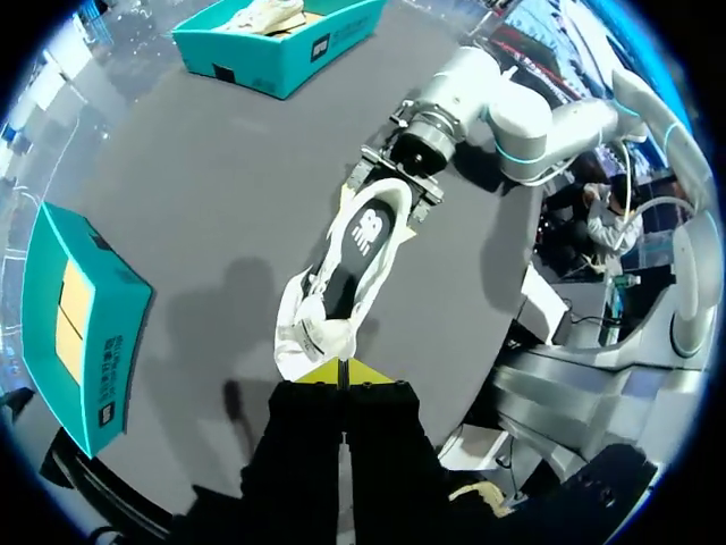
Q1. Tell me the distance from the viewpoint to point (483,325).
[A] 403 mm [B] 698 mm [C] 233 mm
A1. [A] 403 mm

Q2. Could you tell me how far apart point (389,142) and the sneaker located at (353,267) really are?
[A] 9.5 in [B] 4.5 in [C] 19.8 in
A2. [A] 9.5 in

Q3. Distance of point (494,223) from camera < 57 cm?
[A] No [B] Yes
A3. [B] Yes

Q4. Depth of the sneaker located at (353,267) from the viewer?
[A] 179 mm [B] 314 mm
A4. [B] 314 mm

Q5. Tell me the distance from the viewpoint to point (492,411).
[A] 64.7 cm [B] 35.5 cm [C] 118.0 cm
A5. [A] 64.7 cm

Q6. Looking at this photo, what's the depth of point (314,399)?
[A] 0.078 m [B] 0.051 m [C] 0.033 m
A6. [A] 0.078 m

